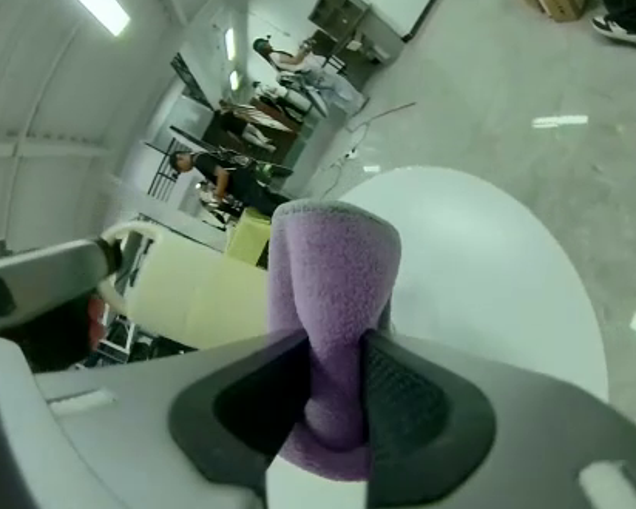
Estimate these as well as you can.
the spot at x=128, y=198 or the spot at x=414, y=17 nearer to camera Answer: the spot at x=414, y=17
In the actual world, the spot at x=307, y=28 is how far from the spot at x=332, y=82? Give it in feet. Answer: 5.2 ft
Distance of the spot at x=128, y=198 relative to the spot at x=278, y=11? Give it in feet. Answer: 12.8 ft
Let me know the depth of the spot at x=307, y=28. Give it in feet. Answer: 9.5 ft
